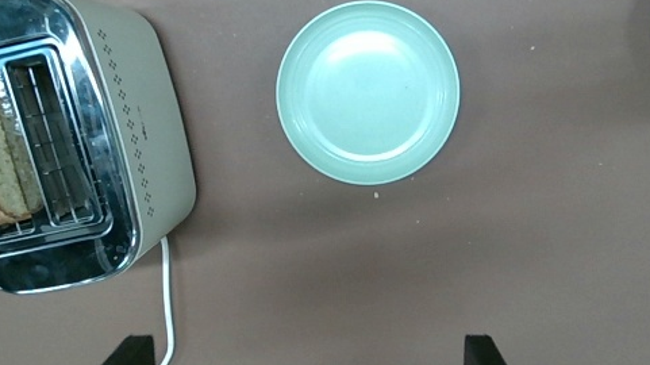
1. If the camera pans right, will the toaster drift toward the middle of the frame?
no
2. In an image editor, if I drag the toaster horizontally until it overlaps the gripper, which direction, right or left, do I drag?
right
